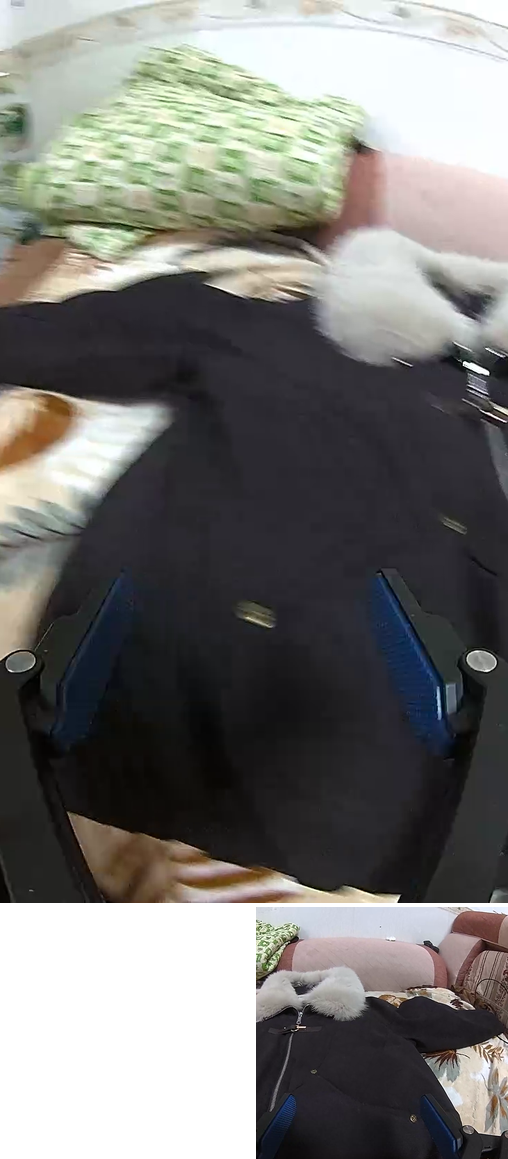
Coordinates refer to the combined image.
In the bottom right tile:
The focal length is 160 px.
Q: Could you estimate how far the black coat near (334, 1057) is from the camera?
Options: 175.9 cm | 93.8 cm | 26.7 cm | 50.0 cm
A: 26.7 cm
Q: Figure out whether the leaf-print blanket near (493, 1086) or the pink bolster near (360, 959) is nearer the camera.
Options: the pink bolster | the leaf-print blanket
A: the leaf-print blanket
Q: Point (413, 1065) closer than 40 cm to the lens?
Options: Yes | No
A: Yes
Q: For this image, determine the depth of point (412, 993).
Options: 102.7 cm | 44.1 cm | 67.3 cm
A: 67.3 cm
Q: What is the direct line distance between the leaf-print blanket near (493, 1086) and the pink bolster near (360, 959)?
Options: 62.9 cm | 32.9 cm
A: 62.9 cm
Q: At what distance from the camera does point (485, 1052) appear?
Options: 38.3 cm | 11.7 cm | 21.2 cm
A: 38.3 cm
